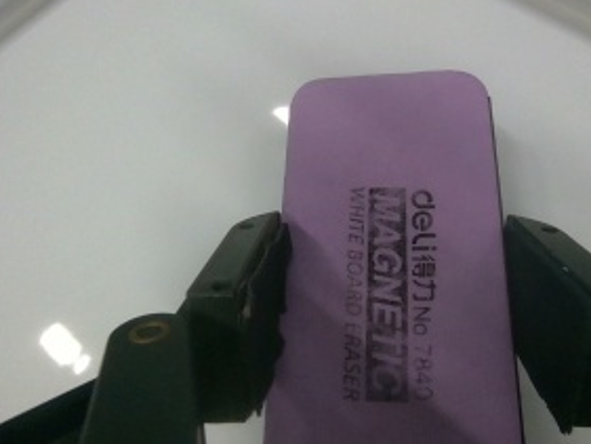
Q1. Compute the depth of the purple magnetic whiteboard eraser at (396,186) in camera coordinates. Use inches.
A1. around 3.6 in

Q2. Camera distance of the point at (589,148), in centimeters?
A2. around 13.0 cm

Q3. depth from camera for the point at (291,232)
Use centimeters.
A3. around 9.3 cm

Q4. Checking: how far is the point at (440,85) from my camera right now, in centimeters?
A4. around 9.6 cm

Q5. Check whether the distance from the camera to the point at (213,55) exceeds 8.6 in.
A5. nope

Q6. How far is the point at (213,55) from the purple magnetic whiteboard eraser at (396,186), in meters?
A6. around 0.103 m

